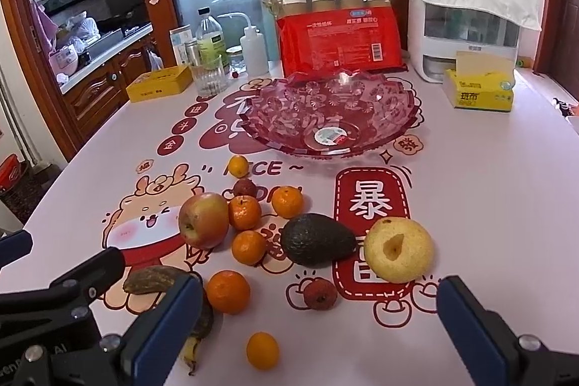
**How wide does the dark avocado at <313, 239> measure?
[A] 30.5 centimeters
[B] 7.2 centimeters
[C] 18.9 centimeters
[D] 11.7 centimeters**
[B]

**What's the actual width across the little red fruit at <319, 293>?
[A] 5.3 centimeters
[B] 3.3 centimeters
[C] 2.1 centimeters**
[B]

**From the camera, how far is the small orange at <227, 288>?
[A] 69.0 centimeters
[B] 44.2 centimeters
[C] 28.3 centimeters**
[C]

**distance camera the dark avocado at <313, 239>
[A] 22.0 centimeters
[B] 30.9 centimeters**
[B]

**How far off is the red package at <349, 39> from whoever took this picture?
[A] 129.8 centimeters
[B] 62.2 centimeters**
[B]

